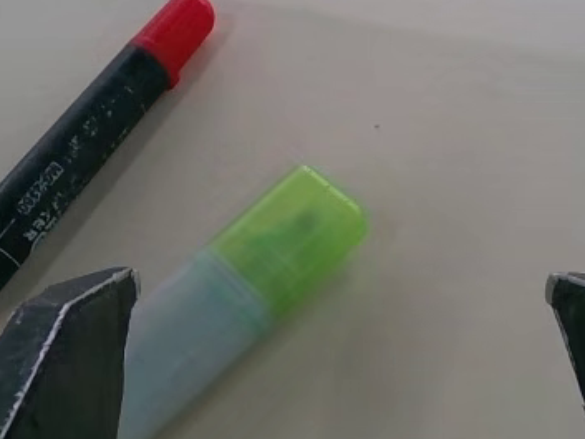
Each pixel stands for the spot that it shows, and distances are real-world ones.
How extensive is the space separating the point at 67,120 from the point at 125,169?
0.02 metres

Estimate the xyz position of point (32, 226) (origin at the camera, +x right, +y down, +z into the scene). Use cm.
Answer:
(-7.1, 0.2, 17.9)

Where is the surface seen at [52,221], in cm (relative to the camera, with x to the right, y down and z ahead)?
(-6.7, 0.0, 18.3)

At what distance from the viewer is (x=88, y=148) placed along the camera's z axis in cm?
18.9

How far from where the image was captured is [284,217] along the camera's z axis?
0.17m

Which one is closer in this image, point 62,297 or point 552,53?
point 62,297

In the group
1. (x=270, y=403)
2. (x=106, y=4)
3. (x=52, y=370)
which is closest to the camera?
(x=52, y=370)

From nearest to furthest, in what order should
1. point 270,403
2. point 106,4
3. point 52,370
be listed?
point 52,370 → point 270,403 → point 106,4

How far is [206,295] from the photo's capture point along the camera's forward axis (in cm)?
16.2

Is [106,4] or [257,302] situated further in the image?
[106,4]

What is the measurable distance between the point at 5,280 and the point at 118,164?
0.04m

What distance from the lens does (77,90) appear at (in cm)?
20.7

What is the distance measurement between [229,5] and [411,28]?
62mm

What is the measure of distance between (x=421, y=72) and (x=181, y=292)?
9.7 centimetres

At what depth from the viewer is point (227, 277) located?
16.2 cm

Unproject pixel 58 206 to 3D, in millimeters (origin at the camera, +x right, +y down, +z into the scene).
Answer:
(-66, -4, 183)

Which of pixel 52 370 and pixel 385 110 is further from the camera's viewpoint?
pixel 385 110

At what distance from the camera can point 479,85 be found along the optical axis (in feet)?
0.62

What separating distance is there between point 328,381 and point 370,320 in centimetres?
1.8

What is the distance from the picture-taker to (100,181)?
0.622 feet

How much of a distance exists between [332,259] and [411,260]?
0.78 inches

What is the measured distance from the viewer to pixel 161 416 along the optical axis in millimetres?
153

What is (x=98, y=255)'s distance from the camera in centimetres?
17.7
